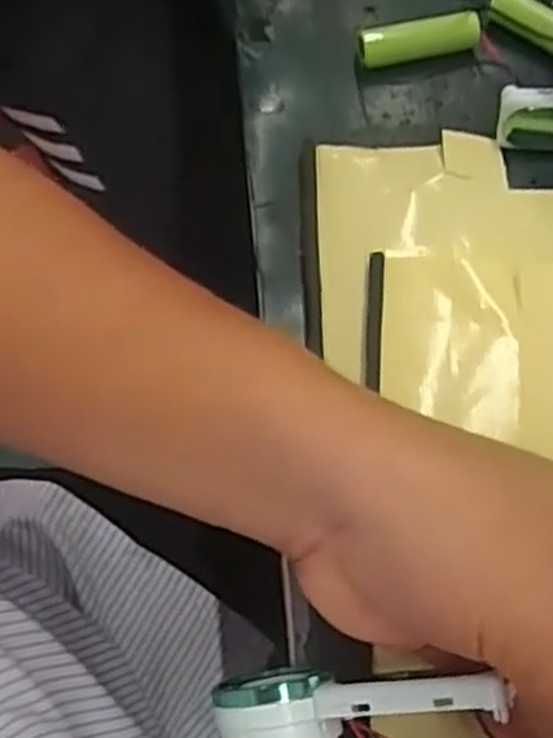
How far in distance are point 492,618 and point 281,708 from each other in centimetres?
7.8

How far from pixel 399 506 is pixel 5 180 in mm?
148

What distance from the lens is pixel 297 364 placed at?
8.94 inches

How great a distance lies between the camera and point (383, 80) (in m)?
0.36

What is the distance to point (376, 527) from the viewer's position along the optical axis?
8.32 inches

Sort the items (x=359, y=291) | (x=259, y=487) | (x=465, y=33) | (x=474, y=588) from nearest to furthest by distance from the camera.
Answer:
(x=474, y=588) → (x=259, y=487) → (x=359, y=291) → (x=465, y=33)

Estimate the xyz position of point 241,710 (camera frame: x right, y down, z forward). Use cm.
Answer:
(-1.0, 10.1, 24.7)

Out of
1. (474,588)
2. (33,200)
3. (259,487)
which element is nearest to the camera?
(474,588)

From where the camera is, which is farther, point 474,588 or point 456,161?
point 456,161

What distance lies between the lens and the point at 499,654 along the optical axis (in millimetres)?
205

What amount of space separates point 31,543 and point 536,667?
0.28 metres

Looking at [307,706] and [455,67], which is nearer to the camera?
[307,706]

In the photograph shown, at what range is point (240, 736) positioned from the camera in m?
0.25

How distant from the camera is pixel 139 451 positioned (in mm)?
235

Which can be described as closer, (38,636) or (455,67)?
(38,636)

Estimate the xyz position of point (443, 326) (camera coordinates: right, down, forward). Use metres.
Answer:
(0.063, -0.016, 0.318)

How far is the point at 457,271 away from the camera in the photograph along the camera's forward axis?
316mm

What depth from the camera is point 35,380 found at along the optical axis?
23.7 cm

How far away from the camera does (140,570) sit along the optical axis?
0.42 m

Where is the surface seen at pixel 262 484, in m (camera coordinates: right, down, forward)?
(-0.004, 0.031, 0.227)

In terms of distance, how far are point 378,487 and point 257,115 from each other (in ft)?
0.64

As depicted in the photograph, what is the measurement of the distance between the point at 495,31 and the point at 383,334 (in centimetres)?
14.9

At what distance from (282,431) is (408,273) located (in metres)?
0.12
